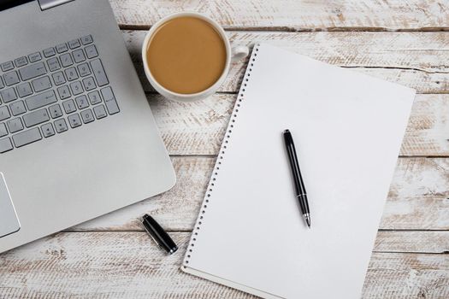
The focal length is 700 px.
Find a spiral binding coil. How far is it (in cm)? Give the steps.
Location: (220, 156)
Endpoints: (184, 267), (257, 43)
Size in the image = sqrt((257 - 184)^2 + (267 - 43)^2) = 236 px
Real size: about 30.1 cm
Distance from the camera = focal length * real size / size in the image = 700 * 30.1 / 236 = 89.3 cm
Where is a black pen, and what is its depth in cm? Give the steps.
Location: (297, 177)
Endpoints: (286, 130), (310, 227)
Size in the image = sqrt((310 - 286)^2 + (227 - 130)^2) = 100 px
Real size: about 12.4 cm
Distance from the camera = focal length * real size / size in the image = 700 * 12.4 / 100 = 86.8 cm
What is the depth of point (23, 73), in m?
0.835
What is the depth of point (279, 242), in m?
0.867
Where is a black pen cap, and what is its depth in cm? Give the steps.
Location: (159, 235)
Endpoints: (144, 215), (174, 252)
Size in the image = sqrt((174 - 144)^2 + (252 - 215)^2) = 48 px
Real size: about 5.8 cm
Distance from the camera = focal length * real size / size in the image = 700 * 5.8 / 48 = 84.6 cm
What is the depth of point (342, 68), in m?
0.904
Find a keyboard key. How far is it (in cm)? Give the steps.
Location: (41, 100)
Endpoints: (26, 105), (56, 96)
Size in the image = sqrt((56 - 26)^2 + (105 - 96)^2) = 31 px
Real size: about 3.6 cm
Distance from the camera = focal length * real size / size in the image = 700 * 3.6 / 31 = 81.3 cm
